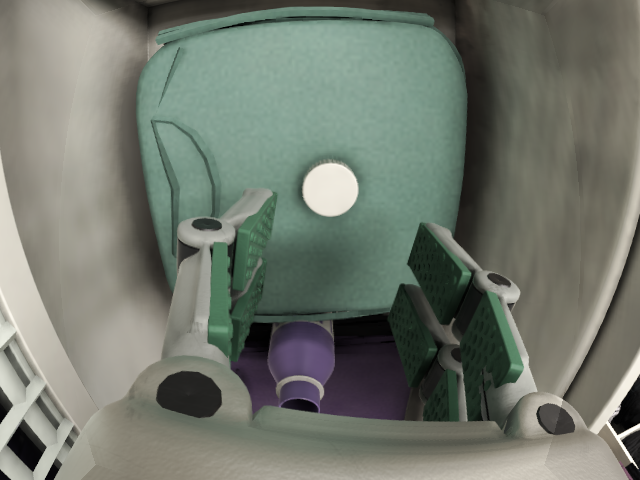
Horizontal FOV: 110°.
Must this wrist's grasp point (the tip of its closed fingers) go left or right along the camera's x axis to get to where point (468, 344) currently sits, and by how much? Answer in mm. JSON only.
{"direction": "right", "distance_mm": 34}

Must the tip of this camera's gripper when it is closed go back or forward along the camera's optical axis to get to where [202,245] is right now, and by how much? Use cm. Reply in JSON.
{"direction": "back", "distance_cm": 5.1}

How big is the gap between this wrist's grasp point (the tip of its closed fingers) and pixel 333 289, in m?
0.118

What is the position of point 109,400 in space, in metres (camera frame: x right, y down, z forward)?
(-0.150, 0.115, 0.185)

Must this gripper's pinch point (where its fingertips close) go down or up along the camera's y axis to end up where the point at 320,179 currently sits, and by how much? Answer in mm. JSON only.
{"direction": "up", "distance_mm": 51}

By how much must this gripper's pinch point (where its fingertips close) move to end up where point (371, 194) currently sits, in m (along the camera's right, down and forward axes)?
(0.027, -0.045, 0.090)

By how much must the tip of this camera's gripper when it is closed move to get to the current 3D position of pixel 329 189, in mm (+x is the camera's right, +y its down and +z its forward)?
(-2, -45, 70)

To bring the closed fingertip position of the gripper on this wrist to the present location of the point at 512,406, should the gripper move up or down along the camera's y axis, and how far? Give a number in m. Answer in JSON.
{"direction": "down", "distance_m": 0.017}

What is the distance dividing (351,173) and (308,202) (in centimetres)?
3.1

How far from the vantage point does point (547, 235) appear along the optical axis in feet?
0.494

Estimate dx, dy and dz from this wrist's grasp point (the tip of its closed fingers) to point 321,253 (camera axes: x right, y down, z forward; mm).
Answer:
(-6, -6, 106)

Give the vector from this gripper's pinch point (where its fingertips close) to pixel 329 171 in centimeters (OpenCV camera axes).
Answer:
(-0.2, -5.6, 6.6)

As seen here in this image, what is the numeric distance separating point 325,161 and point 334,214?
1.31 inches

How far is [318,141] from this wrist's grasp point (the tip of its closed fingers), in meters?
0.105

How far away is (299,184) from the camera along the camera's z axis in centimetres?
21.3

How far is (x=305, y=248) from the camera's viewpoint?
233 mm

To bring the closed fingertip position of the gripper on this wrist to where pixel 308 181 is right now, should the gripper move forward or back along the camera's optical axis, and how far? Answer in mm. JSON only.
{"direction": "forward", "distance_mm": 68}

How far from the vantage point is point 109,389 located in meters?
0.188

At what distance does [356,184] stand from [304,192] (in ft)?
0.104

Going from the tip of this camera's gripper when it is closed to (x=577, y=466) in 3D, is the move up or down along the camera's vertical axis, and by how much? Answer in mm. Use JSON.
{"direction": "down", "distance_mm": 16}
